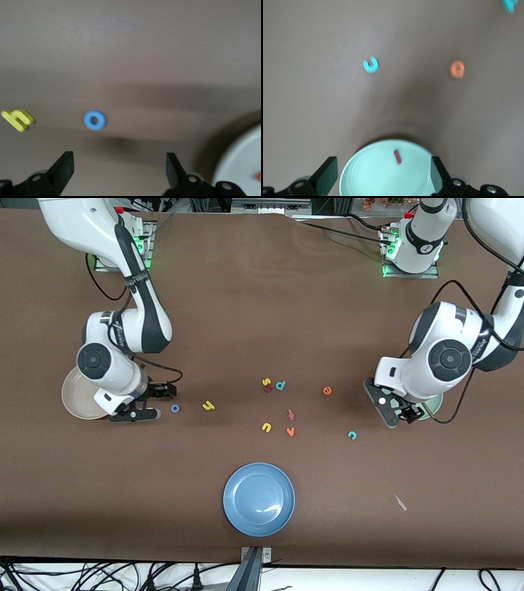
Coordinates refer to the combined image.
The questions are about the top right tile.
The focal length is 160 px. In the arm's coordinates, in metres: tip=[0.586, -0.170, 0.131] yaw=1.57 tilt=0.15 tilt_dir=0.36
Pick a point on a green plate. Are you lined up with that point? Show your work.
Green plate: at (385, 175)
Going straight down, the gripper lands at: (385, 116)
Error right in the picture ≈ -0.004 m
Error up in the picture ≈ -0.121 m
Picture right, in the arm's axes = (cos(yaw), sin(yaw)) = (cos(1.57), sin(1.57)) = (0.001, 1.000)
Picture up, in the arm's axes = (-sin(yaw), cos(yaw)) = (-1.000, 0.001)
Move = error right · picture right + error up · picture up = -0.004 · (0.001, 1.000) + (-0.121) · (-1.000, 0.001) = (0.121, -0.004) m
Goal = tip + move = (0.586, -0.170) + (0.121, -0.004) = (0.707, -0.174) m
Length of the move = √(0.121² + (-0.004)²) = 0.121 m
Lined up (within 0.02 m)? 0.121 ≥ 0.02, so no
